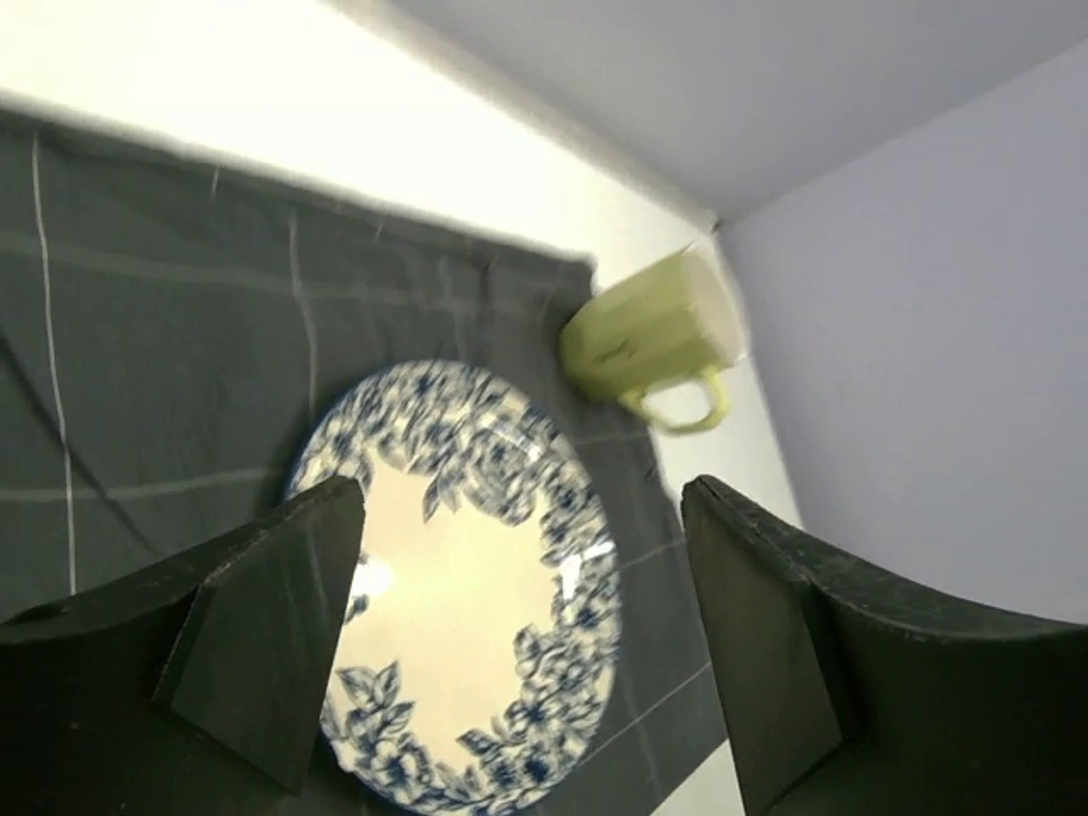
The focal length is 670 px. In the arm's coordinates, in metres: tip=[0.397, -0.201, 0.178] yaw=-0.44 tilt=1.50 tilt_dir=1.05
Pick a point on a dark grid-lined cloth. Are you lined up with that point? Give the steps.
Dark grid-lined cloth: pixel (191, 305)
Spot straight below the gripper: (220, 621)
Gap right in the picture ≈ -0.046 m
Gap up in the picture ≈ 0.116 m
Picture right, in the arm's axes = (cos(yaw), sin(yaw)) = (cos(-0.44), sin(-0.44)) = (0.905, -0.426)
Picture up, in the arm's axes = (-sin(yaw), cos(yaw)) = (0.426, 0.905)
Move = gap right × picture right + gap up × picture up = -0.046 × (0.905, -0.426) + 0.116 × (0.426, 0.905) = (0.008, 0.125) m
Goal = tip + move = (0.397, -0.201) + (0.008, 0.125) = (0.405, -0.076) m
Distance to move = √(0.008² + 0.125²) = 0.125 m
Lined up (within 0.02 m)? 0.125 ≥ 0.02, so no
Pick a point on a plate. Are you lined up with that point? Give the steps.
Plate: pixel (473, 670)
Spot straight below the gripper: (220, 621)
Gap right in the picture ≈ 0.125 m
Gap up in the picture ≈ 0.002 m
Picture right, in the arm's axes = (cos(yaw), sin(yaw)) = (cos(-0.44), sin(-0.44)) = (0.905, -0.426)
Picture up, in the arm's axes = (-sin(yaw), cos(yaw)) = (0.426, 0.905)
Move = gap right × picture right + gap up × picture up = 0.125 × (0.905, -0.426) + 0.002 × (0.426, 0.905) = (0.114, -0.051) m
Goal = tip + move = (0.397, -0.201) + (0.114, -0.051) = (0.511, -0.252) m
Distance to move = √(0.114² + (-0.051)²) = 0.125 m
Lined up (within 0.02 m)? 0.125 ≥ 0.02, so no
